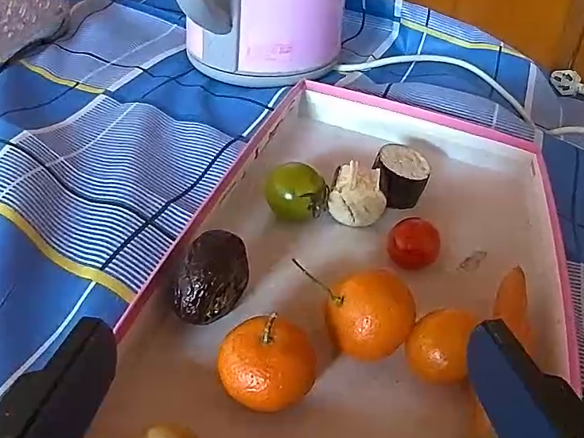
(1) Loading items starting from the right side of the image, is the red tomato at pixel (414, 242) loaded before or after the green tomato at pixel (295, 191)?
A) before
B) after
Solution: A
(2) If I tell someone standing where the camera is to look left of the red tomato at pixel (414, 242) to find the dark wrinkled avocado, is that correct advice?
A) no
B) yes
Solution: B
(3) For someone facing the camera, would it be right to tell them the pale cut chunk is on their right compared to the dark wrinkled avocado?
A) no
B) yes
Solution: A
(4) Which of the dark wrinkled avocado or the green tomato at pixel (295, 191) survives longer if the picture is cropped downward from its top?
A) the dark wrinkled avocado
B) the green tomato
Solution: A
